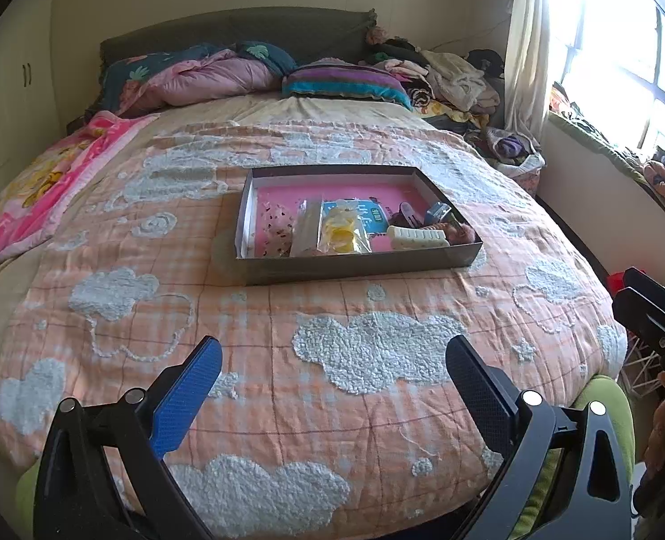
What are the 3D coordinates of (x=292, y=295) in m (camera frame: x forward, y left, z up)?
(0.286, 0.042, -0.027)

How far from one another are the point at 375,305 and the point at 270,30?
82.17 inches

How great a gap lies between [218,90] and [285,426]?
4.481 feet

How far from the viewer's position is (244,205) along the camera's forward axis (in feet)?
1.16

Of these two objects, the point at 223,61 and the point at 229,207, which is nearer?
the point at 229,207

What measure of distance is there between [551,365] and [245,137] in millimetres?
765

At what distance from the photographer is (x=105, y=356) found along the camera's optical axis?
0.20 m

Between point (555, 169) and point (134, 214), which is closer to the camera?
point (134, 214)

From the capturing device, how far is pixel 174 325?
24.4 cm

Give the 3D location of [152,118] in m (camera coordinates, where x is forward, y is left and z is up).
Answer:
(0.859, 0.771, 0.644)

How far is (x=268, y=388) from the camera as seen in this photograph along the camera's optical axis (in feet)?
0.72

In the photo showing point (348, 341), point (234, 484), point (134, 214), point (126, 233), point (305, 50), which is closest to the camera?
point (234, 484)

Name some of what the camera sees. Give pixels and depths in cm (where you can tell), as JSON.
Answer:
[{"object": "pink floor", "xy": [267, 198], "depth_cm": 42.0}, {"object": "clear bag", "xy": [339, 234]}, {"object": "orange cloud-pattern quilt", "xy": [377, 350], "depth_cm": 25.5}, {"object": "blue card", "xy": [368, 214], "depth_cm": 40.1}, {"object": "white comb clip", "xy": [418, 237], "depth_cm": 31.6}, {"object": "pink blanket", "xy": [42, 189]}]

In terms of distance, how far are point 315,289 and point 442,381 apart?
0.535 feet

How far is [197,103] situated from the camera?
40.50 inches

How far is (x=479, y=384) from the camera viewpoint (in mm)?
80

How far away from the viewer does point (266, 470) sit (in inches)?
6.76

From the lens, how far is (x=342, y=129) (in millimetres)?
712
